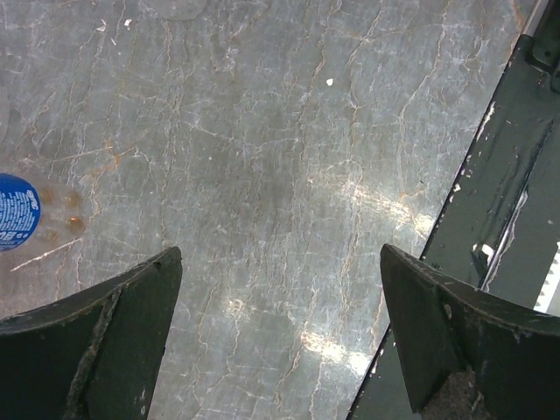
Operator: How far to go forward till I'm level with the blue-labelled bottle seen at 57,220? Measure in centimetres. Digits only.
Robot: 11.5
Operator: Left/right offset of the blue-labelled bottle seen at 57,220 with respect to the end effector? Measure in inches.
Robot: left by 8.2
